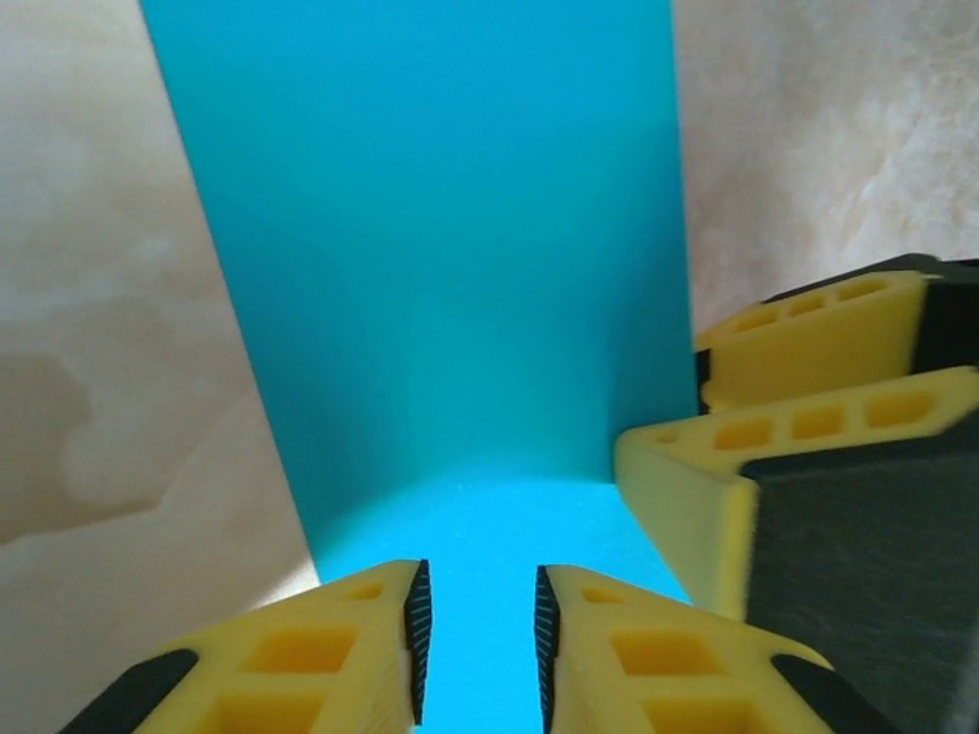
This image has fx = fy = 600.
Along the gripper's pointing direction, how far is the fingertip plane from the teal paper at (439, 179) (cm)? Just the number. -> 4.1
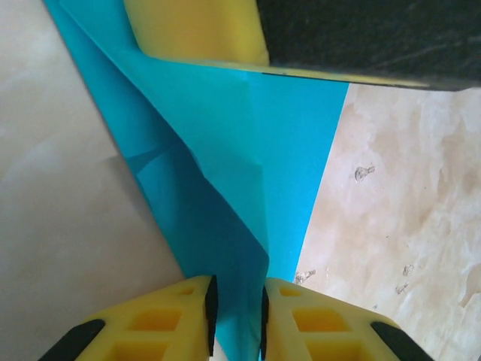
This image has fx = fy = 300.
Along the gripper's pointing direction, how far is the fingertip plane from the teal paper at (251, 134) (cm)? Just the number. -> 2.1
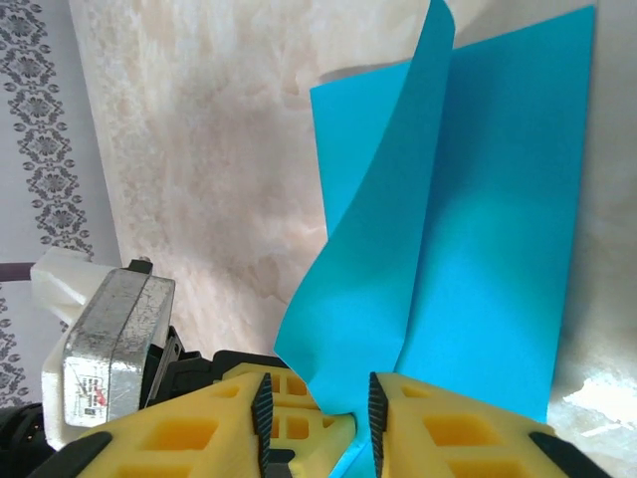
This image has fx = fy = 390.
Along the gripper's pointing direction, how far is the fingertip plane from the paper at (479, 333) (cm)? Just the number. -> 2.8
